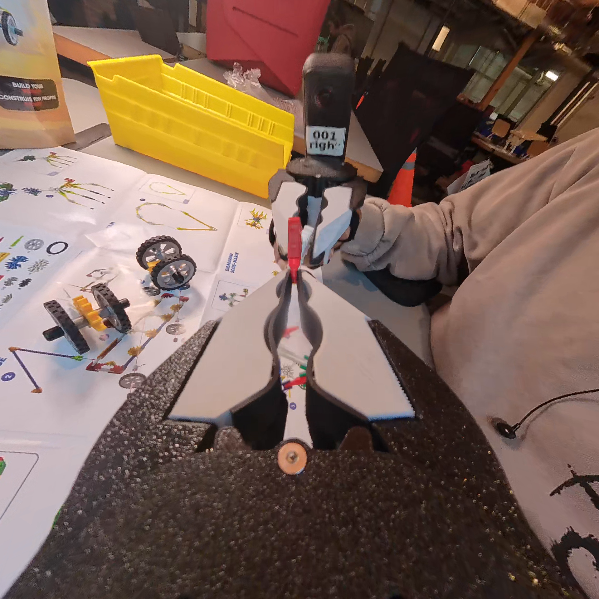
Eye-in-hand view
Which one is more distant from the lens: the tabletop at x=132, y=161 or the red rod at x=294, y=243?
the tabletop
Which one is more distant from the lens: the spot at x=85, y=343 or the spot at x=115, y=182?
the spot at x=115, y=182
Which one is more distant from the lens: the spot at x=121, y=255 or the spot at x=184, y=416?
the spot at x=121, y=255
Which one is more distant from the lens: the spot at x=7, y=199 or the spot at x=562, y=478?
the spot at x=7, y=199
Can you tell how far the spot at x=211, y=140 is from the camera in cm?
39.8 centimeters
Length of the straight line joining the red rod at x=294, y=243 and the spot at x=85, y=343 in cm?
18.7 centimeters
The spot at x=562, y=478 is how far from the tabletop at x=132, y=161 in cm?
63.2 centimeters
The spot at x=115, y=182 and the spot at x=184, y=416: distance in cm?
42.0 centimeters
